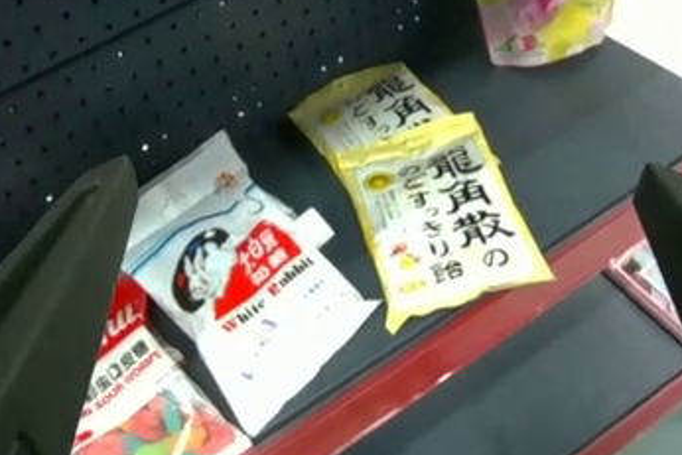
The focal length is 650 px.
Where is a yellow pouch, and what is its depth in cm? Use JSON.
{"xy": [454, 251], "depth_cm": 51.4}
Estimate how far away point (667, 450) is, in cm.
90.3
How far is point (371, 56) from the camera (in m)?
0.69
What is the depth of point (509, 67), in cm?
67.5
